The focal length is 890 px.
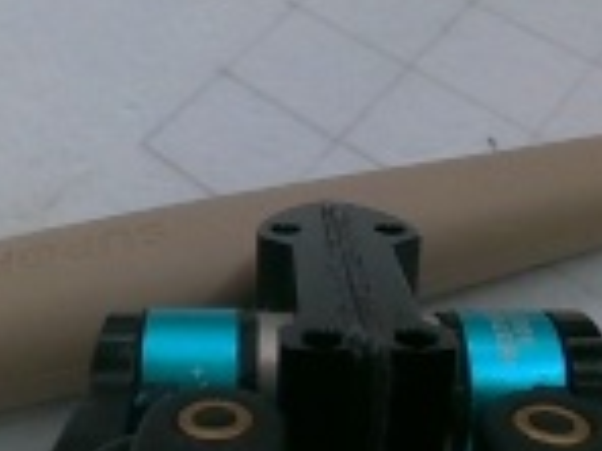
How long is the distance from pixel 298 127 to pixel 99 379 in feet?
0.234

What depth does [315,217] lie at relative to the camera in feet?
0.315

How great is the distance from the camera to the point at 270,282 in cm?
9.2

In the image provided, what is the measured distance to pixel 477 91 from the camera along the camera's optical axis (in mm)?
145

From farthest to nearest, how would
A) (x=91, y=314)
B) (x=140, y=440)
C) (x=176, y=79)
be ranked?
1. (x=176, y=79)
2. (x=91, y=314)
3. (x=140, y=440)

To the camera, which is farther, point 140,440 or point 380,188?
point 380,188

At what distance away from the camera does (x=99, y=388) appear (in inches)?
3.06

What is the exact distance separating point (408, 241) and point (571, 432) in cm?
2.9

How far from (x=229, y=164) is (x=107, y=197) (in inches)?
0.76

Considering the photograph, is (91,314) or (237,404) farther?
(91,314)

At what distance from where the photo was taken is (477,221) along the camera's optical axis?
103 mm

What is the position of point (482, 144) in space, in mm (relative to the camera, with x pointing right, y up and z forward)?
(28, 13, 139)

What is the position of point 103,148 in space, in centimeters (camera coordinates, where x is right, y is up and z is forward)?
(-3.1, 1.2, 13.8)

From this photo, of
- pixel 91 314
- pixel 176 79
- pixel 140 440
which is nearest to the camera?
pixel 140 440

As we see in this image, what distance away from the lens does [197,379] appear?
7.7 centimetres

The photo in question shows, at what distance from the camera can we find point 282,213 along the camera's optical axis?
9.6 centimetres

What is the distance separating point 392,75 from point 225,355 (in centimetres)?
8.1

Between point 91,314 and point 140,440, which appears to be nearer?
point 140,440

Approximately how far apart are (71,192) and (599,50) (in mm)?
90

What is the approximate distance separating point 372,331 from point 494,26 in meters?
0.093

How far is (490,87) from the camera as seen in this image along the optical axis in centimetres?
14.6

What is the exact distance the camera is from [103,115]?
0.142m

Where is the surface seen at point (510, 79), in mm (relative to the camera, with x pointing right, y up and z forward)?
(34, 24, 147)
